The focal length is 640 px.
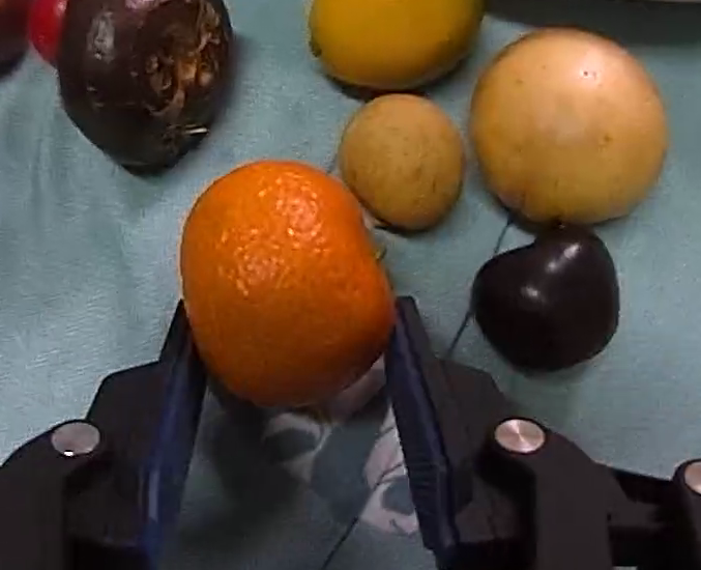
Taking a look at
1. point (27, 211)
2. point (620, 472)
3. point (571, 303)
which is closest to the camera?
point (620, 472)

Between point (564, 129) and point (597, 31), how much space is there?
5.7 cm

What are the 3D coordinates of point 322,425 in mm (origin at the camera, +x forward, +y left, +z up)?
(133, 6, -30)

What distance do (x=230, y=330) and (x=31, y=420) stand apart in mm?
63

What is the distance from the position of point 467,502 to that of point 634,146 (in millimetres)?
80

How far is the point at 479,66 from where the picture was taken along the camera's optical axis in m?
0.152

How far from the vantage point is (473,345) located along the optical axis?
0.137 metres

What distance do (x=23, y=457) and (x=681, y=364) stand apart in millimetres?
133

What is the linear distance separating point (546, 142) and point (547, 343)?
0.130 ft

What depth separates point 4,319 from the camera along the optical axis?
136 mm

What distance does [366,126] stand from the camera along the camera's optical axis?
129 millimetres

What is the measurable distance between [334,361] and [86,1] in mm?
91

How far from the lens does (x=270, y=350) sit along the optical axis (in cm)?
10.4

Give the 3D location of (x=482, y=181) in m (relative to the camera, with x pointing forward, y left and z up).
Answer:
(0.146, -0.031, 0.023)

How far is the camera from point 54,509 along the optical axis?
6.8cm

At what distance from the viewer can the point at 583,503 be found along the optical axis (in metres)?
0.073

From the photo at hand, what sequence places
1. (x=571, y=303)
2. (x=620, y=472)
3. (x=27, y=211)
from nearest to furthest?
1. (x=620, y=472)
2. (x=571, y=303)
3. (x=27, y=211)

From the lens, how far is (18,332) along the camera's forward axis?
0.135 metres

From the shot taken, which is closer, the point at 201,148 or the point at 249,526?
the point at 249,526

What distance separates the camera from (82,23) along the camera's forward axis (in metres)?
0.118

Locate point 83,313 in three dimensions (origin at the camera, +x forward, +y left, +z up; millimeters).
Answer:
(138, 61, -8)
